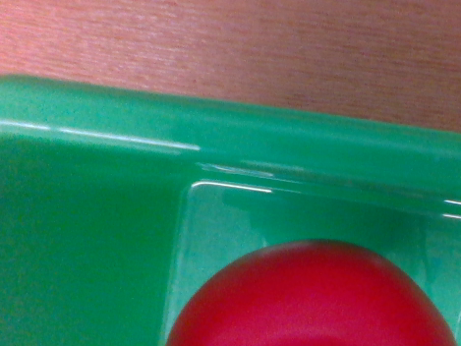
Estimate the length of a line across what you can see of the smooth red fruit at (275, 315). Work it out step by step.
Actual size: about 6.3 cm
Edges: (180, 315), (440, 315)
Apparent size = 440 - 180 = 260 px
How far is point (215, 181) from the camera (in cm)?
25.0
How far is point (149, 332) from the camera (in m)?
0.25
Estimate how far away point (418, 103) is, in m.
0.25
